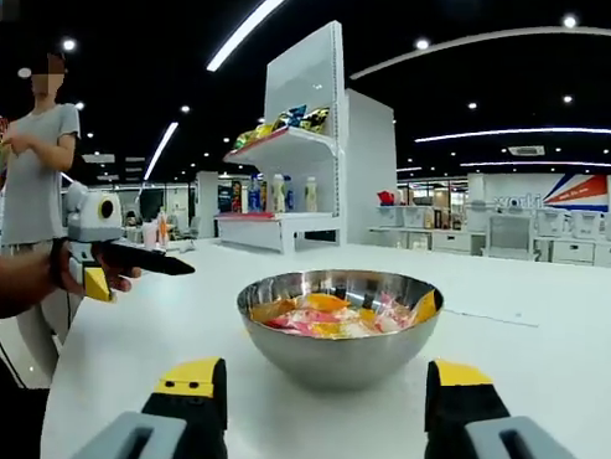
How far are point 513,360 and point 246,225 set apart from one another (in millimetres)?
1216

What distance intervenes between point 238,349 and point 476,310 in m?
0.38

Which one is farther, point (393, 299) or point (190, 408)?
point (393, 299)

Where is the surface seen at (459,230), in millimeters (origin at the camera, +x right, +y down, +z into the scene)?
(1463, -4, 2197)

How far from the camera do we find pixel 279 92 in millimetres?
1602

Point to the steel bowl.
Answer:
[340,339]

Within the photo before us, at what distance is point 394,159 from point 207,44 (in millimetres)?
2986

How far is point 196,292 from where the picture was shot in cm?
54.2

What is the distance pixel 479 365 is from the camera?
21.3 centimetres

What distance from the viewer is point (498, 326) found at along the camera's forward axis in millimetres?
290

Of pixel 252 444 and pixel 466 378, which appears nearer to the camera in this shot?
pixel 466 378

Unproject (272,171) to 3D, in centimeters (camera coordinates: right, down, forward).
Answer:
(-20.9, -35.7, 158.8)

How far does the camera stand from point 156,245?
1332 mm

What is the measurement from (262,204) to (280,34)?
7.441ft

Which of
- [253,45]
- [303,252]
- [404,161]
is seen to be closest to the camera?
[303,252]

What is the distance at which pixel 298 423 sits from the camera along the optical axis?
0.556 feet

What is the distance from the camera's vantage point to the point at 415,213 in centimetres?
250.3

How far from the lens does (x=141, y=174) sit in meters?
5.85
